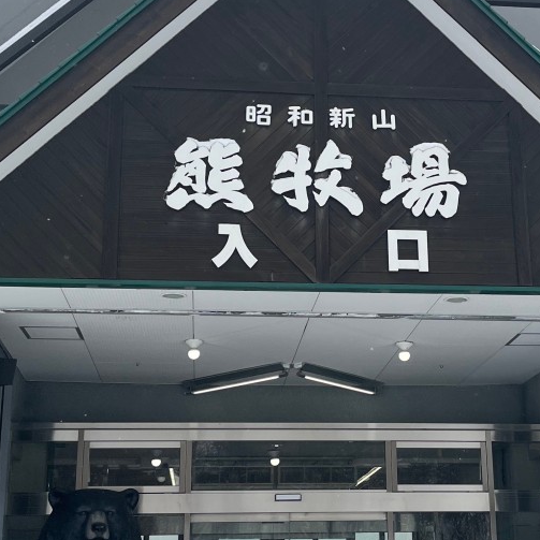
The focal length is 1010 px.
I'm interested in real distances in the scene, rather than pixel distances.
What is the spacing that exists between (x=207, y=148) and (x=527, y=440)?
5120 mm

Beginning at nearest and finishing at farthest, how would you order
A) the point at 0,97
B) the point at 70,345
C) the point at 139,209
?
the point at 139,209
the point at 70,345
the point at 0,97

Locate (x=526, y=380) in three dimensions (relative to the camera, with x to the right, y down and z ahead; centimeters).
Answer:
(284, 123, 1109)

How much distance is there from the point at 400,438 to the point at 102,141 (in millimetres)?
4805

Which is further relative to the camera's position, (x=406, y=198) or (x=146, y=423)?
(x=146, y=423)

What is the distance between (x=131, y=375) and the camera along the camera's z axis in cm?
1057

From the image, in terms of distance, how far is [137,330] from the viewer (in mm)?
8743

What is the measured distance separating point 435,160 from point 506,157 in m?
0.58

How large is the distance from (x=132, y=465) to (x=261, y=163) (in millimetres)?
4076

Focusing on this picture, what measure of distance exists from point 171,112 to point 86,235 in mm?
1167

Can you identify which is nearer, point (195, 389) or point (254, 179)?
point (254, 179)

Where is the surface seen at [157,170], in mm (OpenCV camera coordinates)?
(-841, -747, 7672)

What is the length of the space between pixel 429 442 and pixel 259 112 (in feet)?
14.7

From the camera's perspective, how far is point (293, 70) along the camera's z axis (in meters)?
8.01

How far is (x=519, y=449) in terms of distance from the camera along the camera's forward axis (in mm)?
10669

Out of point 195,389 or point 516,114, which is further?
point 195,389

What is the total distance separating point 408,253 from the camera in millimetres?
7627

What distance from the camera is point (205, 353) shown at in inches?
382

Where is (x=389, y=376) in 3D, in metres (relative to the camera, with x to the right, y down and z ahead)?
(1.28, 1.14, 10.82)

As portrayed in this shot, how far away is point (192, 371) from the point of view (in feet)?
34.3

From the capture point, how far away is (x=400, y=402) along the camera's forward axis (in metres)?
11.2

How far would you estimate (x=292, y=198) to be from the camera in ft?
25.1

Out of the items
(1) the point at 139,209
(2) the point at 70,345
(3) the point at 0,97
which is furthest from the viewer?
(3) the point at 0,97
